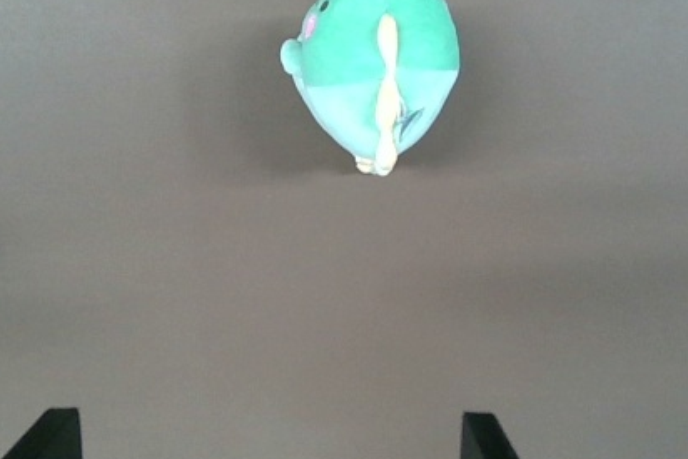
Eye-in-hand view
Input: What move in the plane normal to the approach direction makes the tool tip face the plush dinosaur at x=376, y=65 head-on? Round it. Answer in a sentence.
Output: Pointing the fingers straight at the plush dinosaur at x=376, y=65 calls for a shift of 5 cm right and 11 cm up.
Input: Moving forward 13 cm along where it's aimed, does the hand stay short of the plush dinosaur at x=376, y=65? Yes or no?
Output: yes
